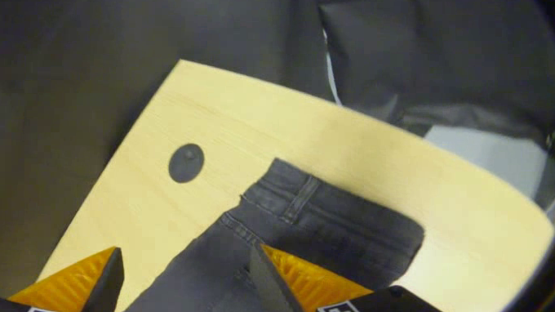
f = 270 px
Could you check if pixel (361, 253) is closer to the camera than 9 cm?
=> no
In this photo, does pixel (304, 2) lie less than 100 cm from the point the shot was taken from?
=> yes
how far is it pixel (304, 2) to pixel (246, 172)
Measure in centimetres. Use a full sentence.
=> The 3D distance between pixel (304, 2) and pixel (246, 172) comes to 49.8 cm.
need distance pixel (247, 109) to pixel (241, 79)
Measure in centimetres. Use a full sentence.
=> The direct distance between pixel (247, 109) and pixel (241, 79) works out to 5.7 cm.
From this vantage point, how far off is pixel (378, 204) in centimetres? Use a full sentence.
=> From the viewpoint of this photo, pixel (378, 204) is 23.5 cm away.
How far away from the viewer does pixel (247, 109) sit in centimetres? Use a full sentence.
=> The range from the camera to pixel (247, 109) is 32.2 cm.
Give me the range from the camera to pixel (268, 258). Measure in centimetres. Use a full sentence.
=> The distance between the camera and pixel (268, 258) comes out to 13.7 cm.
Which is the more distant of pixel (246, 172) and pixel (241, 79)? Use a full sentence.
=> Measured from the camera, the farther of pixel (246, 172) and pixel (241, 79) is pixel (241, 79).
